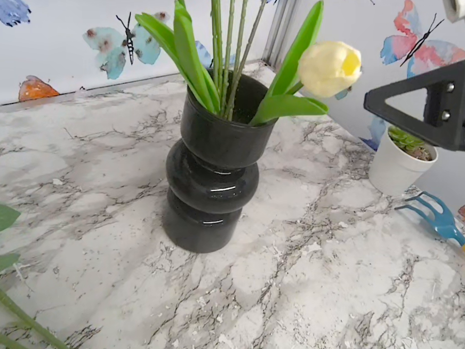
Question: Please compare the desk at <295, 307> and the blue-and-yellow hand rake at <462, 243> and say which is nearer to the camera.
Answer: desk

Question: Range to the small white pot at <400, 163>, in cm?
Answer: 57.7

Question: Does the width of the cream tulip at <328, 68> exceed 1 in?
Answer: Yes

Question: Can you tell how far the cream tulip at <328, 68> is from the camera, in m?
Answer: 0.218

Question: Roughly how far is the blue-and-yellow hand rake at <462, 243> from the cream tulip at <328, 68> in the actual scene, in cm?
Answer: 47.6

